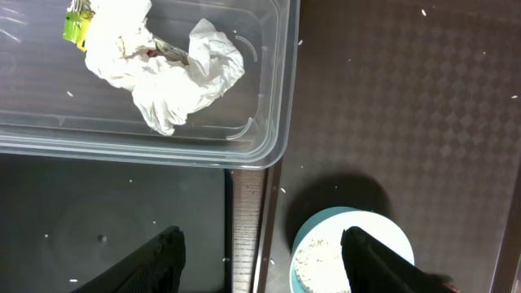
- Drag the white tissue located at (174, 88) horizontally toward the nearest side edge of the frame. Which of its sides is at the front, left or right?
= left
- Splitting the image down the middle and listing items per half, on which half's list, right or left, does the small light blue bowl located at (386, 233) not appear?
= left
